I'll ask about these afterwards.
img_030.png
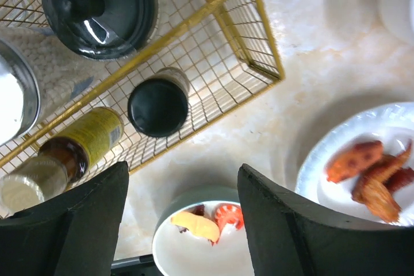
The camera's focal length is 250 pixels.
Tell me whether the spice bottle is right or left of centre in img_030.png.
Left
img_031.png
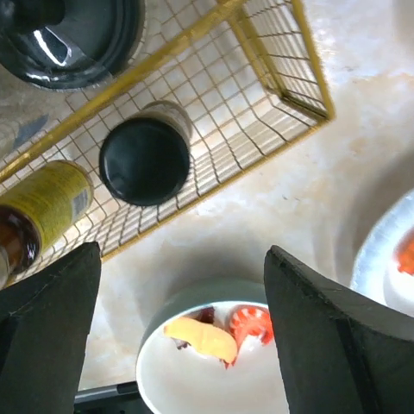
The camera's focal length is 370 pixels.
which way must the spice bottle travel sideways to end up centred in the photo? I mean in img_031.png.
Right
